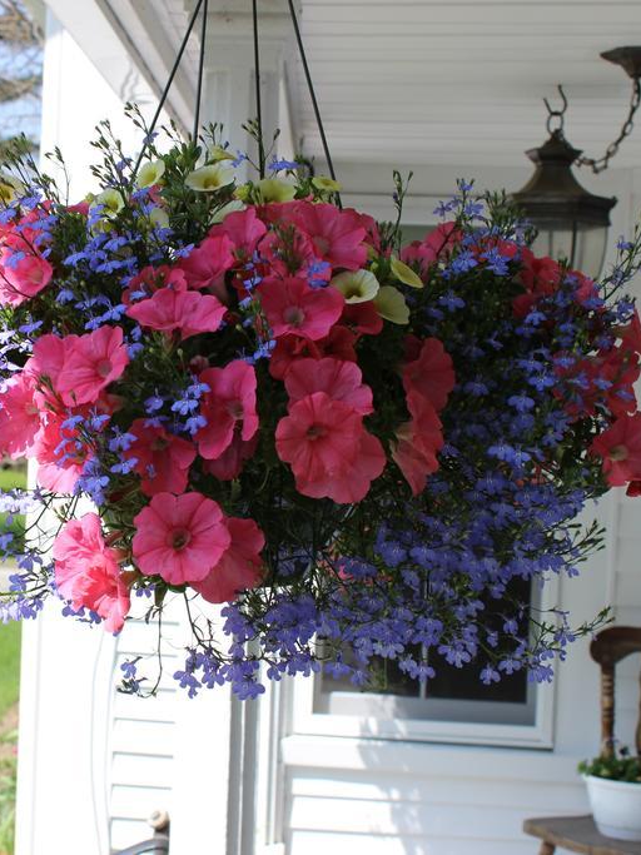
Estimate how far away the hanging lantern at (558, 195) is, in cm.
279.1
